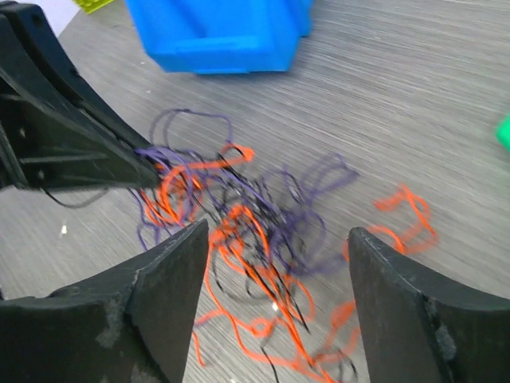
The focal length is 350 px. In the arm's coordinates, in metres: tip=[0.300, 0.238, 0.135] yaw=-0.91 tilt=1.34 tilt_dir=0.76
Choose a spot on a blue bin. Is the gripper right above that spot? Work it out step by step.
Blue bin: at (175, 24)
Spot straight below the gripper: (342, 281)
Offset right in the picture ≈ -0.148 m
Offset up in the picture ≈ 0.268 m
Picture right, in the arm's axes = (cos(yaw), sin(yaw)) = (cos(-0.91), sin(-0.91)) = (0.614, -0.790)
Picture up, in the arm's axes = (-sin(yaw), cos(yaw)) = (0.790, 0.614)
Move = offset right · picture right + offset up · picture up = -0.148 · (0.614, -0.790) + 0.268 · (0.790, 0.614) = (0.121, 0.281) m
New position = tip + move = (0.300, 0.238) + (0.121, 0.281) = (0.421, 0.519) m
Distance to move = √(0.121² + 0.281²) = 0.306 m
Lined up (within 0.02 m)? 0.306 ≥ 0.02, so no
